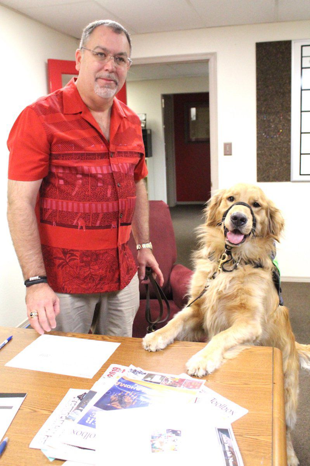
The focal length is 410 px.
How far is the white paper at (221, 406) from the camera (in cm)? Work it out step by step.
Edge pixels: (198, 393), (241, 417)
Physical size ≈ 11.9 cm
Apparent size = √((241 - 198)² + (417 - 393)²) = 49 px
Distance from the camera = focal length × physical size / apparent size = 410 × 11.9 / 49 = 99.6 cm
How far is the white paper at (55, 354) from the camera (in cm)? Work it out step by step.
Edge pixels: (5, 365), (119, 343)
Physical size ≈ 35.3 cm
Apparent size = √((119 - 5)² + (365 - 343)²) = 116 px
Distance from the camera = focal length × physical size / apparent size = 410 × 35.3 / 116 = 124.8 cm
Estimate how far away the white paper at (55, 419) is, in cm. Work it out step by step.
Edge pixels: (79, 389), (35, 448)
Physical size ≈ 17.1 cm
Apparent size = √((79 - 35)² + (448 - 389)²) = 74 px
Distance from the camera = focal length × physical size / apparent size = 410 × 17.1 / 74 = 94.7 cm
